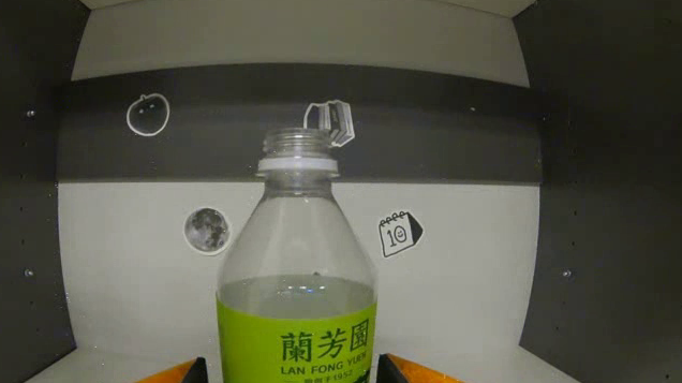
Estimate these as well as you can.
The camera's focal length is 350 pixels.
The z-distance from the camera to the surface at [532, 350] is 28.2 centimeters.
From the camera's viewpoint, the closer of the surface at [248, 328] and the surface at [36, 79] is the surface at [248, 328].
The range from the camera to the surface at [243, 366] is 10.7 centimeters.
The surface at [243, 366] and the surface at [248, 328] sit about 1.9 centimeters from each other.
